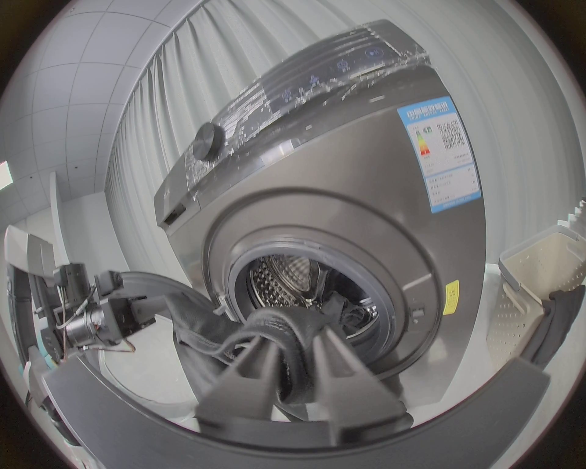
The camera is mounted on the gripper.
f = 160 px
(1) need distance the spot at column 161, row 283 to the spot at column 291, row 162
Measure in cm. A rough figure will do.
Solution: 35cm.
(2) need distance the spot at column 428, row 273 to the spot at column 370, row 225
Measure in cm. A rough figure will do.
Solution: 10cm.
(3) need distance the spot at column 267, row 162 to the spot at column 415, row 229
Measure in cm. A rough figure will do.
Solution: 18cm.
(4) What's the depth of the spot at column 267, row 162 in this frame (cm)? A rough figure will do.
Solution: 18cm.
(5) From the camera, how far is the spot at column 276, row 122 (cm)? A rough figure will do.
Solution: 15cm.
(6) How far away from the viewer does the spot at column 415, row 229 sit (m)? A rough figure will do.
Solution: 0.14m.
